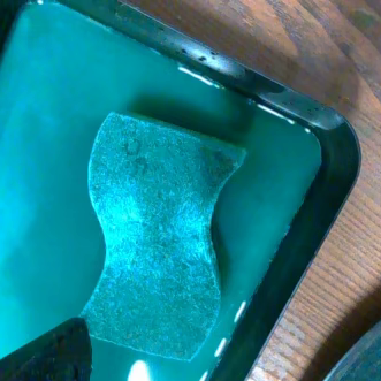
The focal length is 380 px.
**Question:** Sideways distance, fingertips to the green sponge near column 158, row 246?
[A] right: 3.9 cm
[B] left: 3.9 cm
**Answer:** B

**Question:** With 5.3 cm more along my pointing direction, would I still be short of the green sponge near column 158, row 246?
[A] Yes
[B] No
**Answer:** A

